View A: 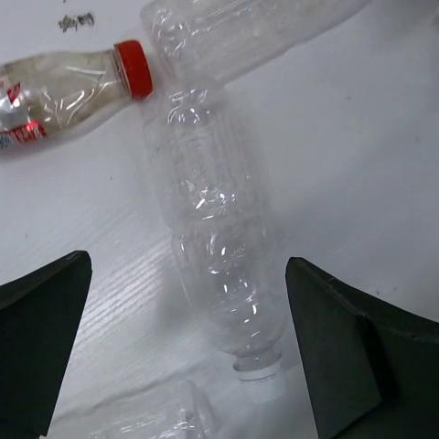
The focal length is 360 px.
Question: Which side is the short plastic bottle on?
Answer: left

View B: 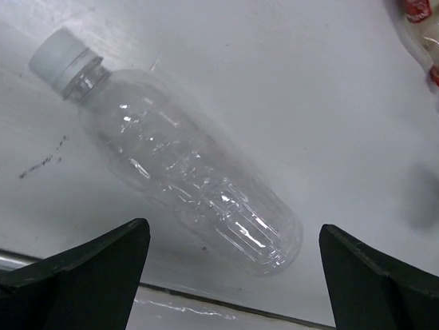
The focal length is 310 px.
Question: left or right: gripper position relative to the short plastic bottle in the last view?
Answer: right

